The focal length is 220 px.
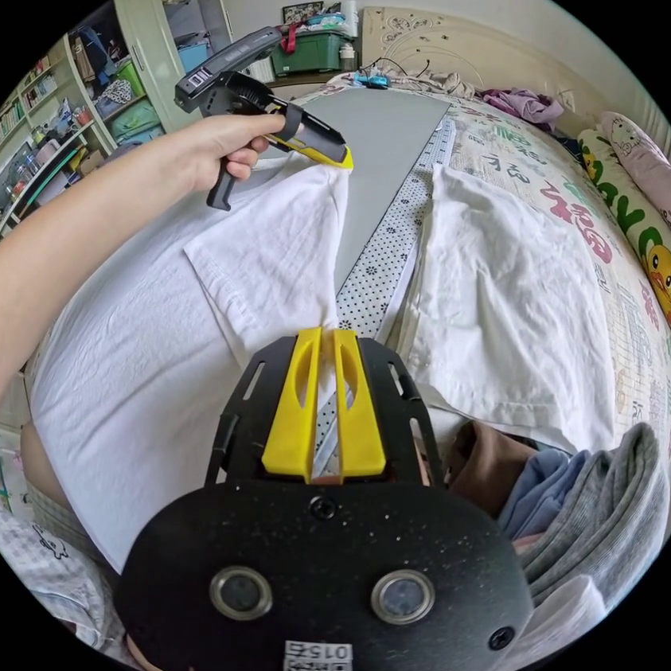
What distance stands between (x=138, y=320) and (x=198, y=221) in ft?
0.550

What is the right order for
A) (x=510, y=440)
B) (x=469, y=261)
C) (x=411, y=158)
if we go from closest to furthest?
1. (x=510, y=440)
2. (x=469, y=261)
3. (x=411, y=158)

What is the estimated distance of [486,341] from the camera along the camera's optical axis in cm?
17.8

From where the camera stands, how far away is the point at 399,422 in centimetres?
7.1

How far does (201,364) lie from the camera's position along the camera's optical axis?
189mm

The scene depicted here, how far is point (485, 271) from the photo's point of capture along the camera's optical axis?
0.212m

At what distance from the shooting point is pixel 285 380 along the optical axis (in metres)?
0.086

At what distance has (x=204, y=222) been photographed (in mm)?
271

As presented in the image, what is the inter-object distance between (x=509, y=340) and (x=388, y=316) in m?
0.115

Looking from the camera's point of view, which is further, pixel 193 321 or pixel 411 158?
pixel 411 158

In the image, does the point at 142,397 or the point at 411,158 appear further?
the point at 411,158

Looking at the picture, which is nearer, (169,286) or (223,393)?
(223,393)

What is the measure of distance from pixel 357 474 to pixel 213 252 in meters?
0.280

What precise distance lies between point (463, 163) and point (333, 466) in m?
0.530

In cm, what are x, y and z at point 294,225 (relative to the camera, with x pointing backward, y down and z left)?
(-24.3, -12.8, 4.8)

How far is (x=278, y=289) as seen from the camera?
0.700ft

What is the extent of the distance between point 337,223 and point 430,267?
112mm

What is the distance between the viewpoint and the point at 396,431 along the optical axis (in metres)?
0.068

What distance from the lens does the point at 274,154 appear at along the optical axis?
13.71 inches

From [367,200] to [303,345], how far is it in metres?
0.252

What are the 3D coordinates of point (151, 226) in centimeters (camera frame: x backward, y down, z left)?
(-29.3, -19.7, 32.6)

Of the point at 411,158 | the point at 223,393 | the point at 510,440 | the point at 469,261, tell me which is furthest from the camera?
the point at 411,158

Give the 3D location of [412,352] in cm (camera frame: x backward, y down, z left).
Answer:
(-16.1, 1.2, -5.7)
